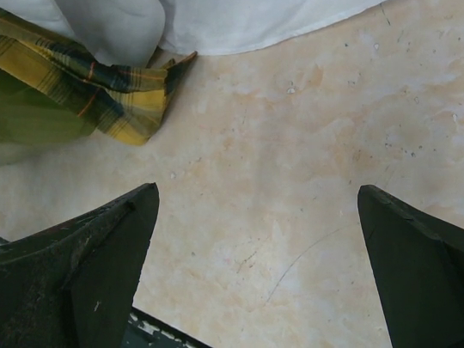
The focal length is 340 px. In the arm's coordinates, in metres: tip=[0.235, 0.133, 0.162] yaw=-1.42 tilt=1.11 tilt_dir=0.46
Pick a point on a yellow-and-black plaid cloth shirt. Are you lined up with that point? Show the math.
Yellow-and-black plaid cloth shirt: pixel (121, 99)
Where the gripper would land if lowered straight down: (356, 192)
Offset right in the picture ≈ -0.220 m
Offset up in the picture ≈ 0.093 m
Picture right, in the arm's axes = (cos(yaw), sin(yaw)) = (cos(-1.42), sin(-1.42)) = (0.150, -0.989)
Picture up, in the arm's axes = (-sin(yaw), cos(yaw)) = (0.989, 0.150)
Move = offset right · picture right + offset up · picture up = -0.220 · (0.150, -0.989) + 0.093 · (0.989, 0.150) = (0.059, 0.232) m
New position = tip + move = (0.235, 0.133) + (0.059, 0.232) = (0.294, 0.365) m
Distance to move = √(0.059² + 0.232²) = 0.239 m
Lined up (within 0.02 m)? 0.239 ≥ 0.02, so no
